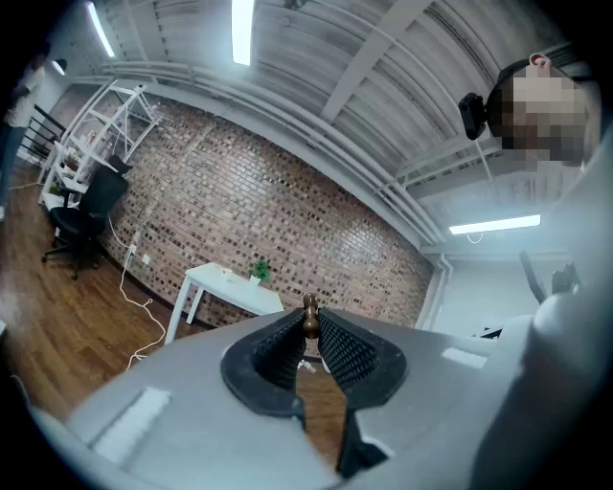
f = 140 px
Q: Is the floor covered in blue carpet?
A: No, it's brown wood.
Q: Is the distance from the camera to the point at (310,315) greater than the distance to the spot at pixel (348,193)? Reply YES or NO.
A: NO.
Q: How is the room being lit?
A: Bright, white strip lights on the ceiling light the room.
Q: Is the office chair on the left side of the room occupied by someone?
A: No, nobody is sitting in the chair.
